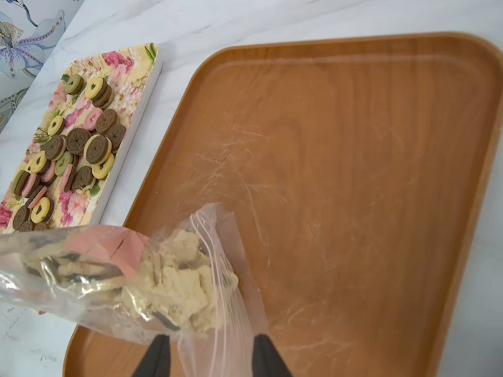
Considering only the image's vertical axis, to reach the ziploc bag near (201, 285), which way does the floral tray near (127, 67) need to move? down
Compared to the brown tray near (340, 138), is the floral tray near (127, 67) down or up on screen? up
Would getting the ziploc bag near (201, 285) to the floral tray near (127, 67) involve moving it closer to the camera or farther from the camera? farther
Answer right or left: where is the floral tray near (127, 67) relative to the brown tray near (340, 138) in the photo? left
